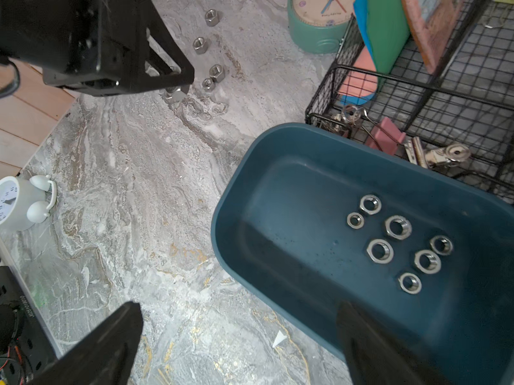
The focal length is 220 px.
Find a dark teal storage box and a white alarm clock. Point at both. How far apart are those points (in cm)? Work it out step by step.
Dark teal storage box: at (286, 245), depth ≈ 26.2 cm
White alarm clock: at (16, 206), depth ≈ 36.2 cm
Offset in the image plane ≈ 43.4 cm
Depth offset = 36.2 − 26.2 = 10.0 cm
Distance = √(offset in the image plane² + depth offset²) = √(43.4² + 10.0²) = 44.5 cm
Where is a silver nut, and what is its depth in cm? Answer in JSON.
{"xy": [200, 46], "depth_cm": 39.0}
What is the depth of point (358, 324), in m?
0.08
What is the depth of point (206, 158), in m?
0.33
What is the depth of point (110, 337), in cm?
7.4
